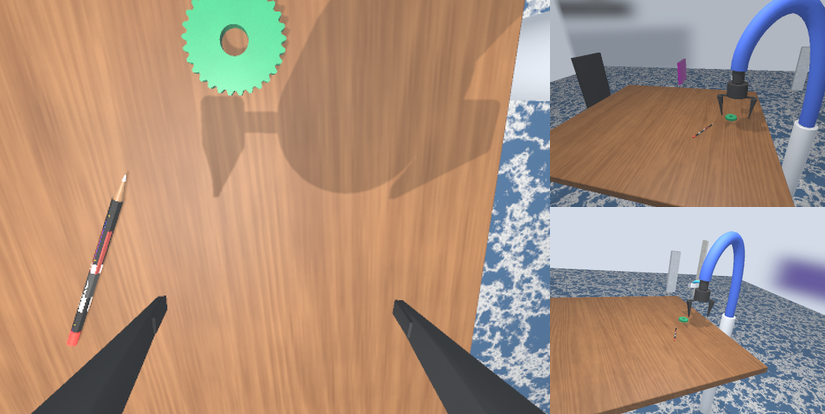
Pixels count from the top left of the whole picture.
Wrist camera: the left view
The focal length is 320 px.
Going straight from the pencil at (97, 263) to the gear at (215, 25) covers 6.8 in.
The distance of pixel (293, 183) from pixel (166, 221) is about 3.6 in.
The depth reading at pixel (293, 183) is 8.4 in.
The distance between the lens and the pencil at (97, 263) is 8.6 in.
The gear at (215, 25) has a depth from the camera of 6.7 in.
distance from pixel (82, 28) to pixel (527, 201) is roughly 53.2 in
